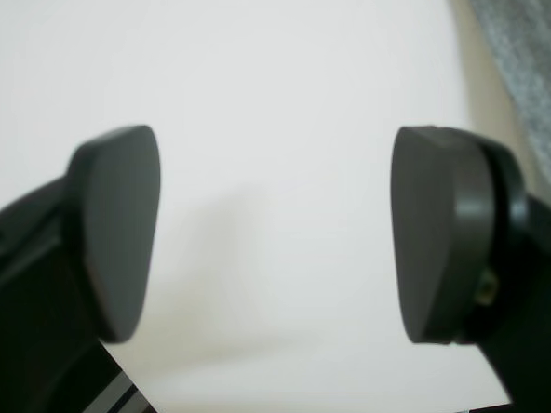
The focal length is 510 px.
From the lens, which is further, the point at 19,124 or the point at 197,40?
the point at 19,124

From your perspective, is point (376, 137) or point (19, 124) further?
point (19, 124)

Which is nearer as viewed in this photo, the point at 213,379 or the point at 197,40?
the point at 197,40

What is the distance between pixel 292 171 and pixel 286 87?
0.141ft

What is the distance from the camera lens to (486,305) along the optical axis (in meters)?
0.09

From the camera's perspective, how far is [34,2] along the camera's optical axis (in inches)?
10.86

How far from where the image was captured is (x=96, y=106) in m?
0.29

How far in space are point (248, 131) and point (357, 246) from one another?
7.9 cm

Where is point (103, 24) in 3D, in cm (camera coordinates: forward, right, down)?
(26.1, -8.9, -9.5)

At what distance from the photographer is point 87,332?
9.3cm

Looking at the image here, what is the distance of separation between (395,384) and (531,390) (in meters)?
0.22

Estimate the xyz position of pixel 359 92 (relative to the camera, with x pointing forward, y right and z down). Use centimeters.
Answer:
(21.4, 3.6, -4.9)

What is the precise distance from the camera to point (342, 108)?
222 mm

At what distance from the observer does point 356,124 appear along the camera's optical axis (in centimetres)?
22.3

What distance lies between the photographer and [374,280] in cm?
25.9

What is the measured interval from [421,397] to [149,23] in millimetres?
245

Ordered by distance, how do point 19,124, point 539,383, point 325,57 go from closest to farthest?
1. point 539,383
2. point 325,57
3. point 19,124

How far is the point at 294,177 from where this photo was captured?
0.25 metres

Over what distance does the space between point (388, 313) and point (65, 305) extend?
20.6 centimetres

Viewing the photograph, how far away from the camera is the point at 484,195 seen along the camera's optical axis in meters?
0.08

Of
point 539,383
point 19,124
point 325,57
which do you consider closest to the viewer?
point 539,383

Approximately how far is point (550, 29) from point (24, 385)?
0.18 meters

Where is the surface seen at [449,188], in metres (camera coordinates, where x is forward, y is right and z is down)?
(0.079, 0.028, -0.003)
